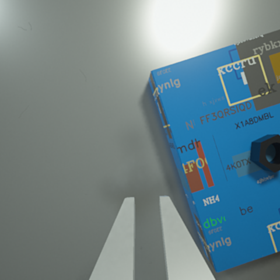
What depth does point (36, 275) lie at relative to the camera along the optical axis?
203 millimetres

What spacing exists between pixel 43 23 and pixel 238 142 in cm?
20.3

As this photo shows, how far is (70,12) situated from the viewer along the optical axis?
201 millimetres

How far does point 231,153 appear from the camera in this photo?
6.98 inches

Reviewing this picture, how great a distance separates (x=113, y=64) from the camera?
202 millimetres

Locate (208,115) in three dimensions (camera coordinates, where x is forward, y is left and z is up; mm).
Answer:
(176, -56, 20)

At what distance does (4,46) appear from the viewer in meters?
0.199

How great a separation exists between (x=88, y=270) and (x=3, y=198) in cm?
10.3

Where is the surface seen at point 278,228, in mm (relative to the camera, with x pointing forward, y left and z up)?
(179, -115, -73)

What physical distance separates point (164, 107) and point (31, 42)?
137 millimetres

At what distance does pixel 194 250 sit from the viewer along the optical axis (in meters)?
0.089

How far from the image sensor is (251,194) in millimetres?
178

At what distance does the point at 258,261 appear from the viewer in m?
0.208

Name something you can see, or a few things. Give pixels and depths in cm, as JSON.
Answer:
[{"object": "book", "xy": [220, 137], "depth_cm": 17.7}]

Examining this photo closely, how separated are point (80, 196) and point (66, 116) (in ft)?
0.249
